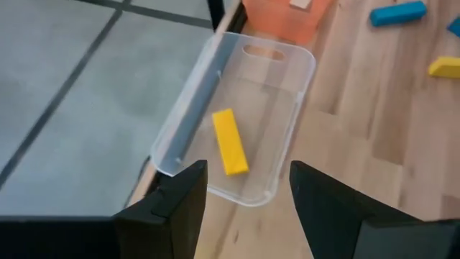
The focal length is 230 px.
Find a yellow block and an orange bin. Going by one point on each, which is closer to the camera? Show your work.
Yellow block: pixel (232, 152), depth: about 30.5 cm
Orange bin: pixel (278, 19), depth: about 35.9 cm
Comparison: 30.5 < 35.9
Closer to the camera: yellow block
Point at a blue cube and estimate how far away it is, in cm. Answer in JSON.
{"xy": [399, 14], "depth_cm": 35.9}
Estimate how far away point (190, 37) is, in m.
1.532
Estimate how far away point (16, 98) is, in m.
1.518
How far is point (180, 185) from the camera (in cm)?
7.6
